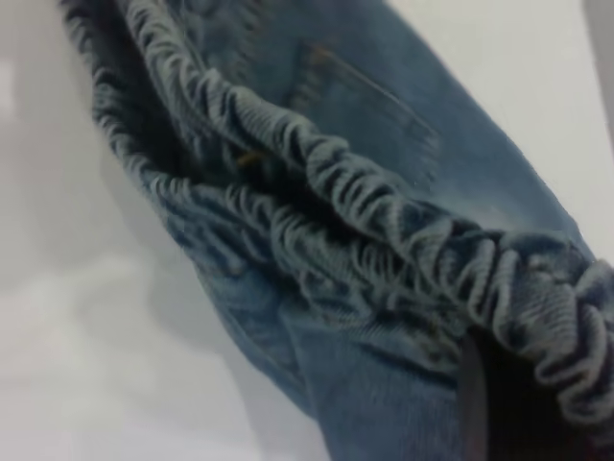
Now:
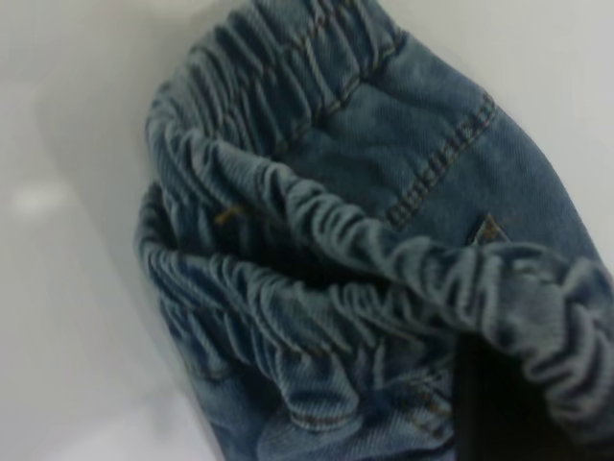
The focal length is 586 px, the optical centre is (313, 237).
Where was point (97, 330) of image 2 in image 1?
out of view
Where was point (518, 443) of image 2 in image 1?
on the gripper
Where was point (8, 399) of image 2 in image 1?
out of view
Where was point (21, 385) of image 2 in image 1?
out of view
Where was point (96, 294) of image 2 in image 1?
out of view
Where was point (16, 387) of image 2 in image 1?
out of view
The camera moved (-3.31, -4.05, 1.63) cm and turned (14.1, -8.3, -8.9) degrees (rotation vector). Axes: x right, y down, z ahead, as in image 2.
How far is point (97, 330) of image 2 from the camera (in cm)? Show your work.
In image 1: out of view, so can't triangulate
Depth ≈ 18.4 cm
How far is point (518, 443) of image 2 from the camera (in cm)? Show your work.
In image 1: it moves with the camera, so can't triangulate
Depth ≈ 8.4 cm
